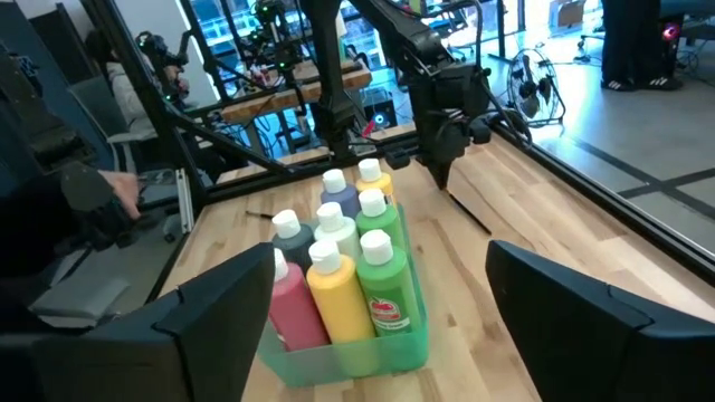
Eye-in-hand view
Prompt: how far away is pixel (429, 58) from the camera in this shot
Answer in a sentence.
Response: Relative to the camera, pixel (429, 58) sits at a depth of 56 cm.

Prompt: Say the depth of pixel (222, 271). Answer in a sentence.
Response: The image puts pixel (222, 271) at a depth of 8 cm.

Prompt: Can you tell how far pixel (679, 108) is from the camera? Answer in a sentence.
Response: Seen from the camera, pixel (679, 108) lies at a depth of 246 cm.

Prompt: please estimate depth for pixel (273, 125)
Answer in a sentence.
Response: From the lens, pixel (273, 125) is about 299 cm away.

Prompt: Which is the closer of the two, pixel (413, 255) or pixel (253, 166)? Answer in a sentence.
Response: Checking pixel (413, 255) against pixel (253, 166), the one with less depth is pixel (413, 255).

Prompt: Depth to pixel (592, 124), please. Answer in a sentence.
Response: The depth of pixel (592, 124) is 257 cm.

